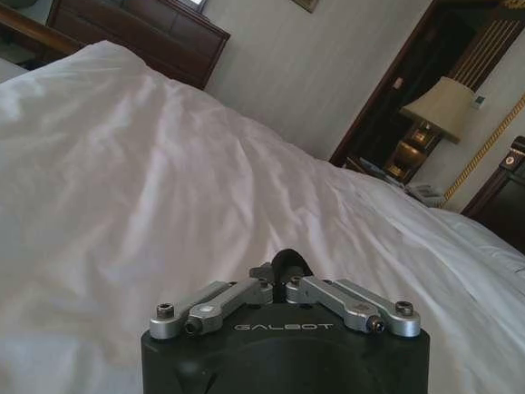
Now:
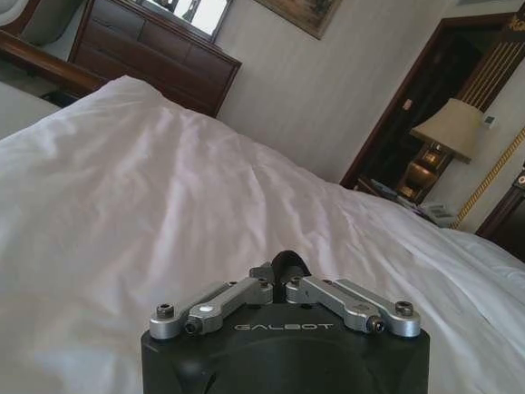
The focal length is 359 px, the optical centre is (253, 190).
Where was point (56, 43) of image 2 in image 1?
[34, 6]
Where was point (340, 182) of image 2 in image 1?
[329, 160]
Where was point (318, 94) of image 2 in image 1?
[308, 70]
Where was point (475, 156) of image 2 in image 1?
[464, 136]
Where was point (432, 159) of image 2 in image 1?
[421, 138]
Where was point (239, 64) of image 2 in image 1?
[228, 35]
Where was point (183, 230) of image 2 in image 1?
[163, 203]
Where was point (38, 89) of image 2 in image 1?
[14, 56]
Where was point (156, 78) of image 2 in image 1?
[140, 48]
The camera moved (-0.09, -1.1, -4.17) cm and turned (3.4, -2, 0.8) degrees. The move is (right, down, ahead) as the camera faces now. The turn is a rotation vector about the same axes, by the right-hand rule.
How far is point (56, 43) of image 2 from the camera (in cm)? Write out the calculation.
In image 1: (34, 6)
Lens distortion: small
With the camera's turn undone = (34, 6) rotated by (-3.4, 2, -0.8) degrees = (54, 38)
Parallax in y = 38 − 43 = -5 px, too small to triangulate
Estimated depth ≈ 265.1 cm
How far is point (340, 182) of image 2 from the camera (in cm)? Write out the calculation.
In image 1: (329, 160)
Lens distortion: small
With the camera's turn undone = (329, 160) rotated by (-3.4, 2, -0.8) degrees = (342, 180)
Parallax in x = 342 − 340 = 2 px, too small to triangulate
Estimated depth ≈ 376.6 cm
